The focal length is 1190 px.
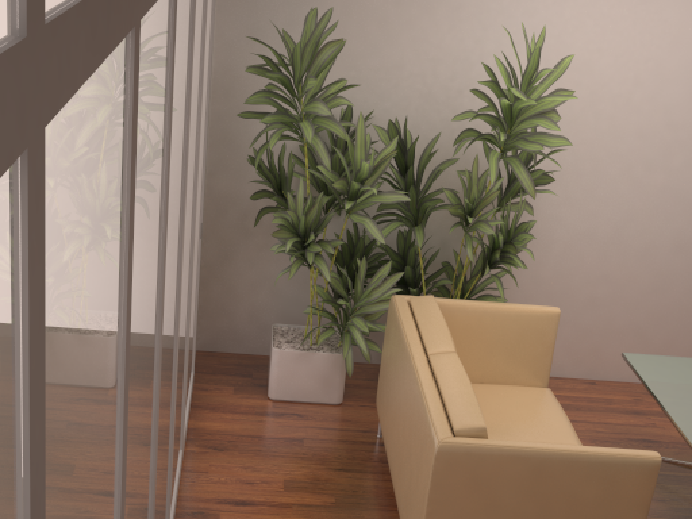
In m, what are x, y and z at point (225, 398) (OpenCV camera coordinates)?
(-0.67, 0.77, 6.62)

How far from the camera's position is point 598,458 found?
4.49 m

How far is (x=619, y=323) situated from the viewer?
24.3 feet

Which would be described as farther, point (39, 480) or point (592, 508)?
point (592, 508)

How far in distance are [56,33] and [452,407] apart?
362 centimetres

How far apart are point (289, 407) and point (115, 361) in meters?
4.49

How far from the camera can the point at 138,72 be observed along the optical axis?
2.21 metres

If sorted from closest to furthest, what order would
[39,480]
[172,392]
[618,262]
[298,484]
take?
[39,480] → [172,392] → [298,484] → [618,262]

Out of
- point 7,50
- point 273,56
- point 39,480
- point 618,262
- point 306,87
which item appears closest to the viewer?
point 7,50

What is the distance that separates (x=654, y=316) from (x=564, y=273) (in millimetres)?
638

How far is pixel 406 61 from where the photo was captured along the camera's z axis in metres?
6.89

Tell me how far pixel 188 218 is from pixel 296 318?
8.27 ft

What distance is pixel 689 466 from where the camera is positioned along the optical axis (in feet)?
20.2

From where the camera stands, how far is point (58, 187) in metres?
1.37

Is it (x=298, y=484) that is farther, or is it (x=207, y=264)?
(x=207, y=264)

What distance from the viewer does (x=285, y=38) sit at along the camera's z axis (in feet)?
20.7

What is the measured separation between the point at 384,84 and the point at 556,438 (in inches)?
93.8

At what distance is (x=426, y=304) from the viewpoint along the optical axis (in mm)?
5897

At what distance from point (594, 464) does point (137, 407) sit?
2303 millimetres

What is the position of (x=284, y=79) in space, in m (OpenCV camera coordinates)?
(-0.31, -0.88, 6.13)

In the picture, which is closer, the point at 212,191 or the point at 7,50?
the point at 7,50

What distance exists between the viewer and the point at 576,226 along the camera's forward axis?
722 cm

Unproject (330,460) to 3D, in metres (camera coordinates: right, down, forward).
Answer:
(-0.08, 1.01, 6.00)
